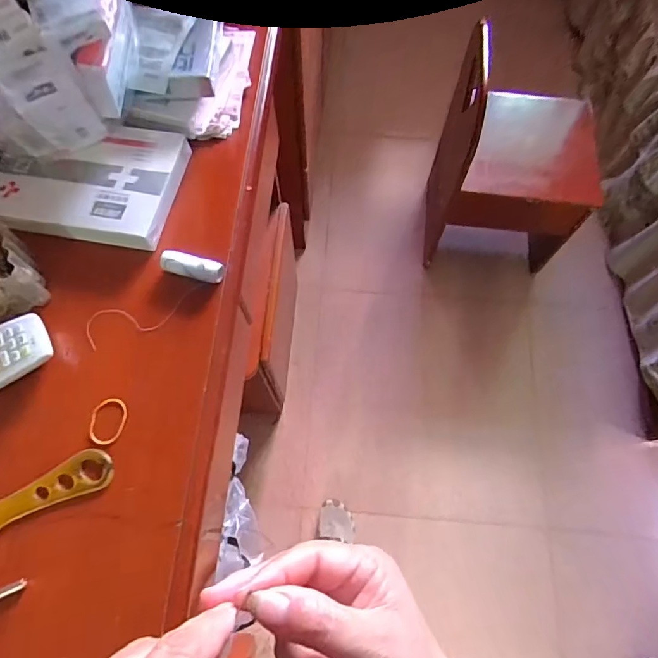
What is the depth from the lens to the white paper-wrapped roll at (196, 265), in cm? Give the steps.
Edges: (160, 258), (225, 275)
Real span across the view ≈ 6.3 cm
Span in the image = √((225 − 160)² + (275 − 258)²) = 67 px
Focal length ≈ 440 px
Distance = focal length × real span / span in the image = 440 × 6.3 / 67 = 41.4 cm
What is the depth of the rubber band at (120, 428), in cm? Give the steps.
Edges: (108, 398), (108, 446)
Real span across the view ≈ 4.0 cm
Span in the image = 446 − 398 = 48 px
Distance = focal length × real span / span in the image = 440 × 4.0 / 48 = 36.7 cm
